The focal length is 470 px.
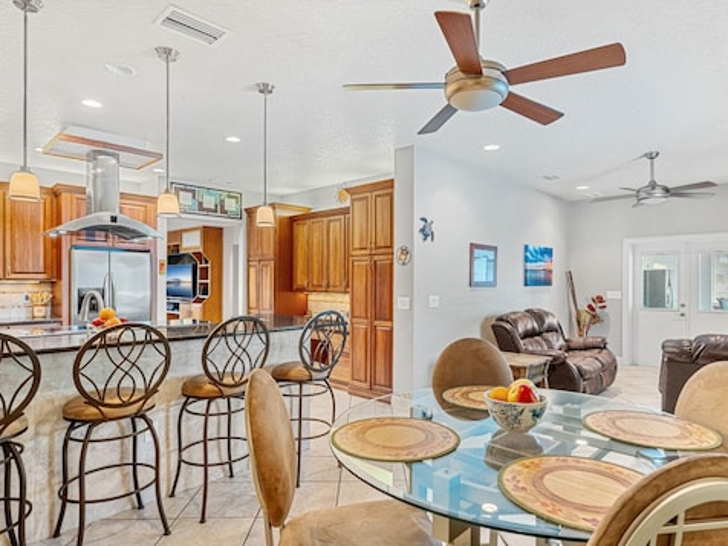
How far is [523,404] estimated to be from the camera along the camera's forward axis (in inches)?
62.9

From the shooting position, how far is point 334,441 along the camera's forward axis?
1.68 metres

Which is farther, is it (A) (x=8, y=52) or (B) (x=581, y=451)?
(A) (x=8, y=52)

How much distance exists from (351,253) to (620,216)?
178 inches

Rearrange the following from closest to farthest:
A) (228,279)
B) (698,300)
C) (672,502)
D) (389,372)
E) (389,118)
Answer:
(672,502) → (389,118) → (389,372) → (698,300) → (228,279)

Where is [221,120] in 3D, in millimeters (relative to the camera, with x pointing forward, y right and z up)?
(4127, -1219, 1310)

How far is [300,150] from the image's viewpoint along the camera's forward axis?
500 cm

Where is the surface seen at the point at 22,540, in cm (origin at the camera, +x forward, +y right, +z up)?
(206, -147, -115)

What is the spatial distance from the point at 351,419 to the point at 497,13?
2115 mm

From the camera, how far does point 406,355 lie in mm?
4783

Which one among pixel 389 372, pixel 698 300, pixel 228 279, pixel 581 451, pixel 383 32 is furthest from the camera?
pixel 228 279

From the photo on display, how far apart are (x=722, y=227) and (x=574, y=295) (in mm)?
2223

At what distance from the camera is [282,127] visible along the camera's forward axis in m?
4.27

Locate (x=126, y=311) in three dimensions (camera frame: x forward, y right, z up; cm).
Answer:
(558, -275, -45)

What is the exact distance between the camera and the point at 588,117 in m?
3.79

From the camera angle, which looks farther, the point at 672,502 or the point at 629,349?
the point at 629,349

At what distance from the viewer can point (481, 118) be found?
3882 millimetres

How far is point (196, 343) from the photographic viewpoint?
3.07 m

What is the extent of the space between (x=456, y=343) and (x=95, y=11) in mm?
2571

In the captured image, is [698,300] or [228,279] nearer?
[698,300]

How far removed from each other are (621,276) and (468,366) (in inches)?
226

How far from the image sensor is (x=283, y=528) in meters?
1.54

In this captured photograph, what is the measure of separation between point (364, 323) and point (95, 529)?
3285 mm
